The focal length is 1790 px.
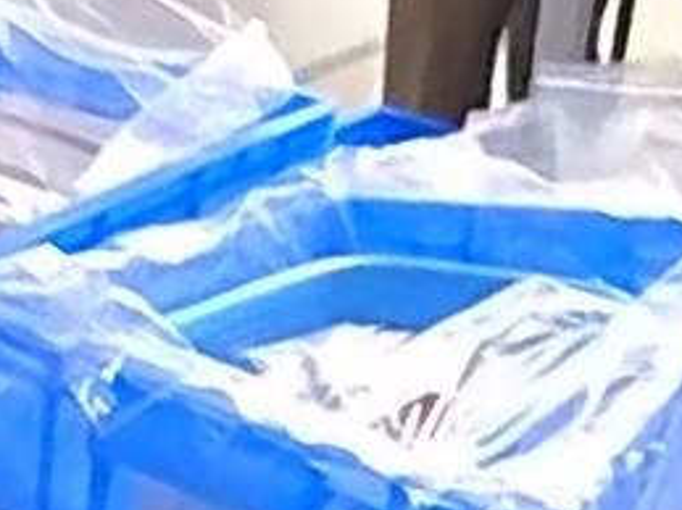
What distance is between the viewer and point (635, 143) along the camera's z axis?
1499mm

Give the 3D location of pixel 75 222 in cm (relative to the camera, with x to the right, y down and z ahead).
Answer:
(-14.4, -1.8, 95.9)

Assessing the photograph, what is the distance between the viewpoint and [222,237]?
1.007m

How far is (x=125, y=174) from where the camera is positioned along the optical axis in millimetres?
1015

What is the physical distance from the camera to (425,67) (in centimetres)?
236.2

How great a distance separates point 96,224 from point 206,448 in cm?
28.0

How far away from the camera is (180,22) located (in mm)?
1157

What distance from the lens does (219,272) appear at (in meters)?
0.999

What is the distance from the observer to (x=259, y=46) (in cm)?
111.0

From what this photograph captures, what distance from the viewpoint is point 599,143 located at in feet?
4.944

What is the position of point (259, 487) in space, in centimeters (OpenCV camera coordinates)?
(-3.3, 9.3, 71.8)

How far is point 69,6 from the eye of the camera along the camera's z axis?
1.132 metres

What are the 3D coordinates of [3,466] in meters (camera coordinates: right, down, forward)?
(-0.155, 0.098, 0.815)
